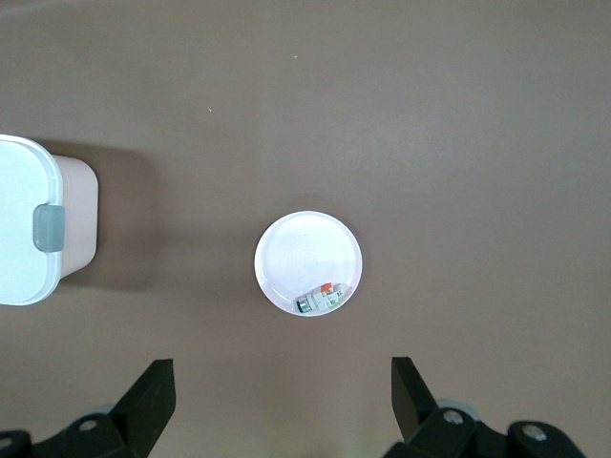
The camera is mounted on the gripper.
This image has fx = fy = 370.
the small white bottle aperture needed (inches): 1.5
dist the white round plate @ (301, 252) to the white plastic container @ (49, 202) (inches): 14.9
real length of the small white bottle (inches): 3.4
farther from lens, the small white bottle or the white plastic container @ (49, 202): small white bottle
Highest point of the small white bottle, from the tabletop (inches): 1.1
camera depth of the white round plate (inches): 25.2
